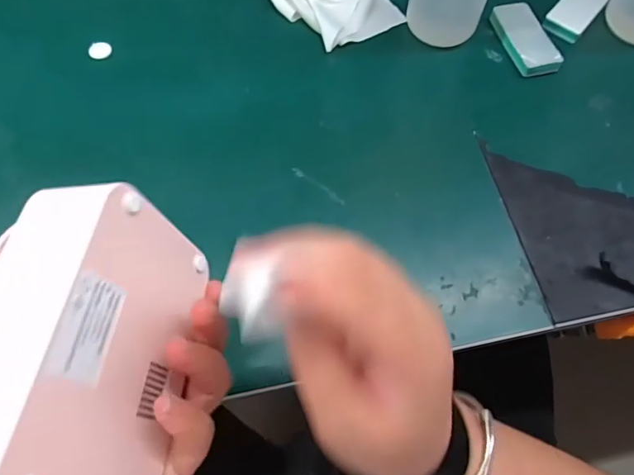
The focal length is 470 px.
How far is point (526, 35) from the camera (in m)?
0.49
